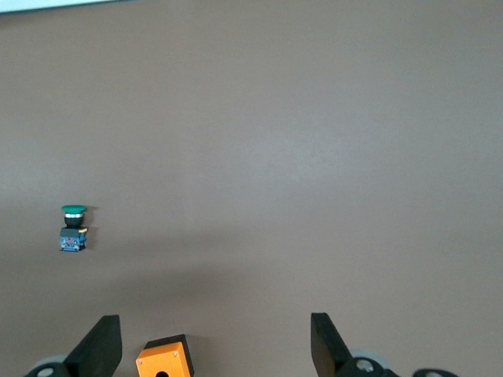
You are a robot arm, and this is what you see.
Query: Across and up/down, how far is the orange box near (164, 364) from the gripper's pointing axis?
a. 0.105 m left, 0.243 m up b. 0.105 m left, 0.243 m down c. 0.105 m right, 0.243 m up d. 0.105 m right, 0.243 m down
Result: b
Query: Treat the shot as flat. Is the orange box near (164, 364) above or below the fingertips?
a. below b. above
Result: a
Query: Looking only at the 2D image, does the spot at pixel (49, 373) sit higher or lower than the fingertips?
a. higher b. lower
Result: b
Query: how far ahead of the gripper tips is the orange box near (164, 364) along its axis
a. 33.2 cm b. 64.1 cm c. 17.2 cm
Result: a
